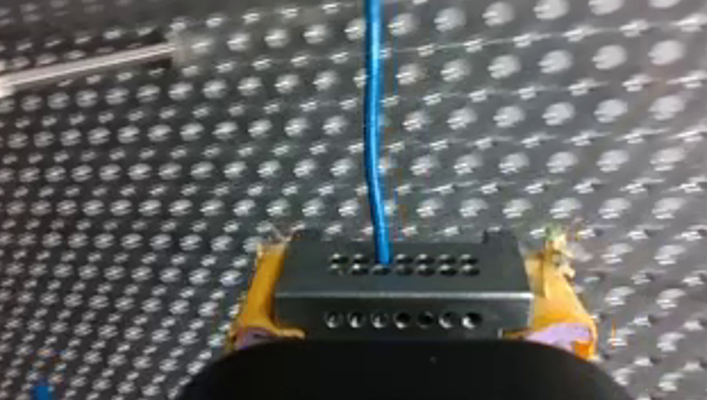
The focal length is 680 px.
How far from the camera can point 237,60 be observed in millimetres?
323

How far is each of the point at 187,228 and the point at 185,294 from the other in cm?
4.3

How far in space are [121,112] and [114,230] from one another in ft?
0.237

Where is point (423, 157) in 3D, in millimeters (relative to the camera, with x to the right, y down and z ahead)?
(31, -19, 301)

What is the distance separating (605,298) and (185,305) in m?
0.232

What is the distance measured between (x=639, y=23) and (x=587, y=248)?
93mm

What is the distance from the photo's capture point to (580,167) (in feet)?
0.896

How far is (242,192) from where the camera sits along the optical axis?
34.8 centimetres

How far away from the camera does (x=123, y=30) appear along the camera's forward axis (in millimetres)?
344

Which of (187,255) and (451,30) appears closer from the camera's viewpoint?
(451,30)

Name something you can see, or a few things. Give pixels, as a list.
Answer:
- blue cable (373, 96)
- black connector (396, 282)

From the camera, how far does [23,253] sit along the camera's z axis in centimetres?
44.0

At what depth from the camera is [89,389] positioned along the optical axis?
45.7 cm

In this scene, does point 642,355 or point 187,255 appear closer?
point 642,355

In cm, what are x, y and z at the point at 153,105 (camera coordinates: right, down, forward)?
(-10.0, -4.7, 35.2)

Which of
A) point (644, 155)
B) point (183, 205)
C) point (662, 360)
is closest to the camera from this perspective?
point (644, 155)

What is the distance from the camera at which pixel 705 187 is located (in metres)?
0.255

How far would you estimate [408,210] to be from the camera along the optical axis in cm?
31.3
